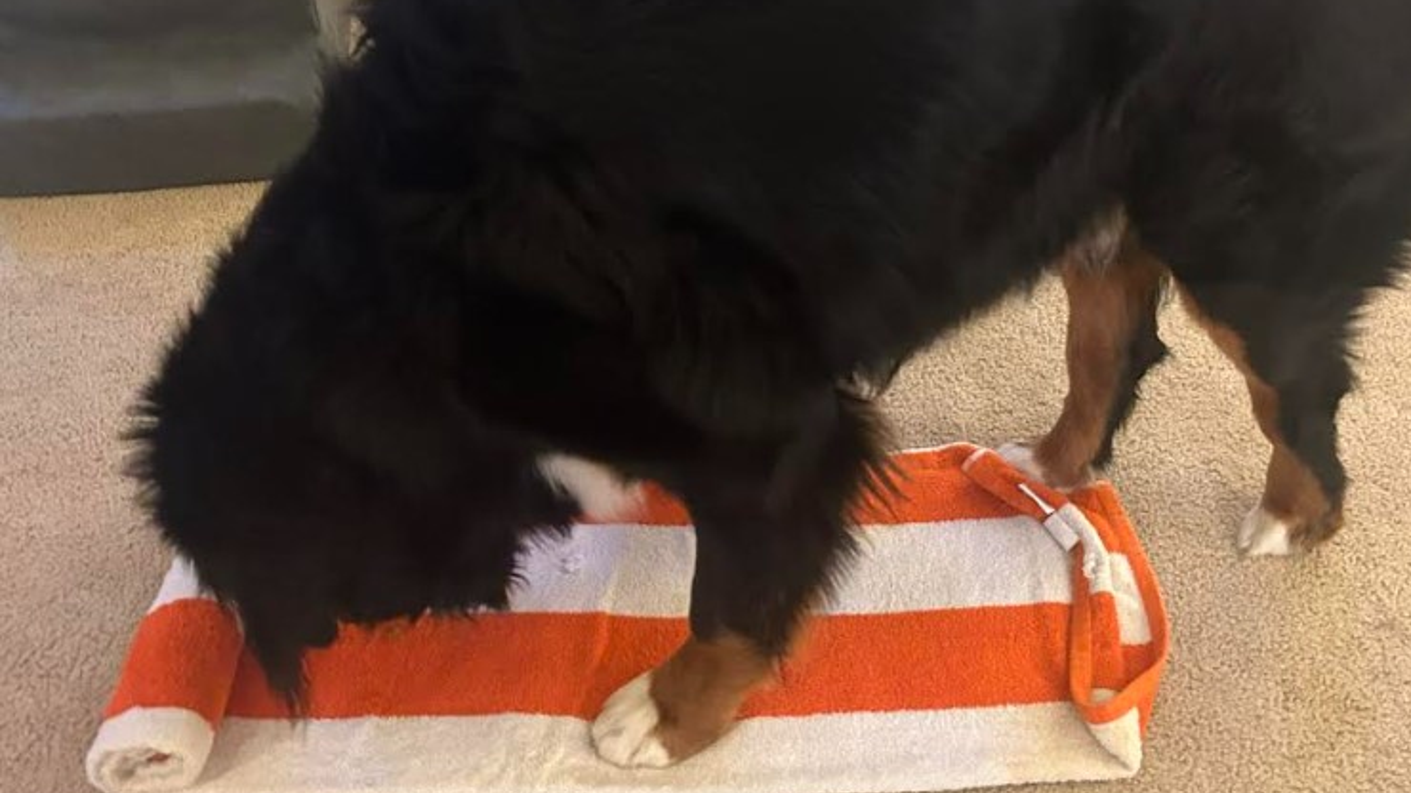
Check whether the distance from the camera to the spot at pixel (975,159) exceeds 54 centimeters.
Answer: Yes.
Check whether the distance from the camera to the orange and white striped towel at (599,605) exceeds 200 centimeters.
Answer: No.
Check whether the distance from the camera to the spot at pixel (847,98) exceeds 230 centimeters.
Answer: No.
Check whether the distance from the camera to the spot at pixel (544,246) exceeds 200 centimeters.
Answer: No.
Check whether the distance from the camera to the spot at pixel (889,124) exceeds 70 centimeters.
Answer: Yes.
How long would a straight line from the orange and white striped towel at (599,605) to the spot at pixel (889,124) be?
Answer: 49.6 centimeters.
